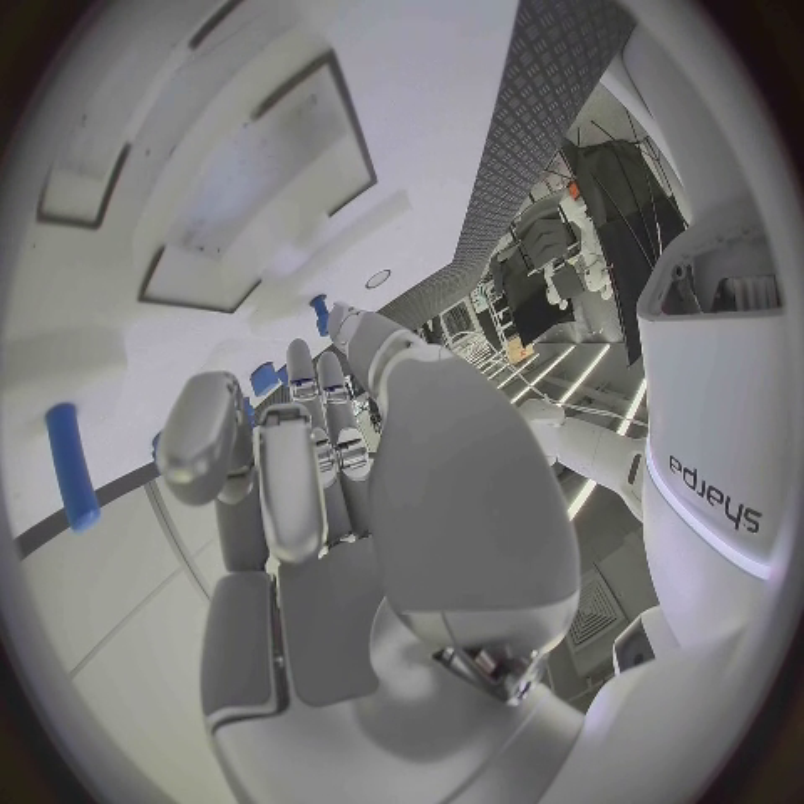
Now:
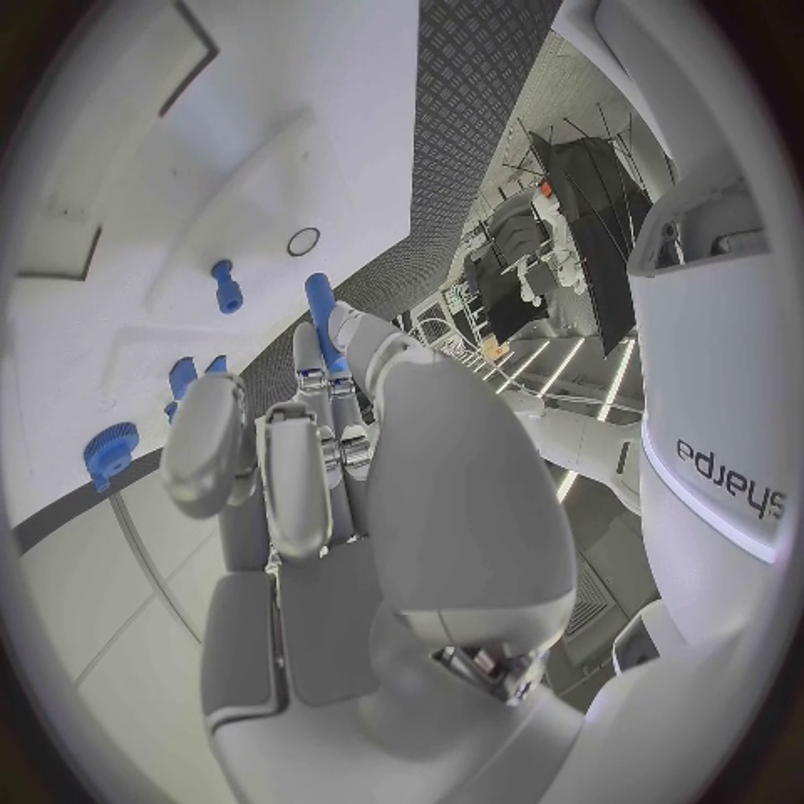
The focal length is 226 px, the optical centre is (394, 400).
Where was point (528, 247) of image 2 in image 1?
[555, 250]
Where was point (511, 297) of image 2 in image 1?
[537, 298]
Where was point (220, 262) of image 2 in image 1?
[318, 296]
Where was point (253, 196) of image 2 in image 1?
[355, 252]
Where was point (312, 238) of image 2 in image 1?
[384, 276]
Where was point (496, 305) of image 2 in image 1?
[522, 306]
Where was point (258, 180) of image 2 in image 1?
[361, 242]
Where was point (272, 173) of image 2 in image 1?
[371, 237]
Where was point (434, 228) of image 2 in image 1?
[474, 254]
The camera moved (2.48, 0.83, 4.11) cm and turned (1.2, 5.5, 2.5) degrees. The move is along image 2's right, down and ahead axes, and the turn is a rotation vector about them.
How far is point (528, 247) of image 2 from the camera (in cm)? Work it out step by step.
Same point in image 1: (555, 250)
Lens distortion: too large to triangulate
Depth by eye ~ 126.5 cm
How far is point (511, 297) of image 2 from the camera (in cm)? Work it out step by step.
Same point in image 1: (537, 298)
Lens distortion: too large to triangulate
Depth by eye ~ 225.0 cm
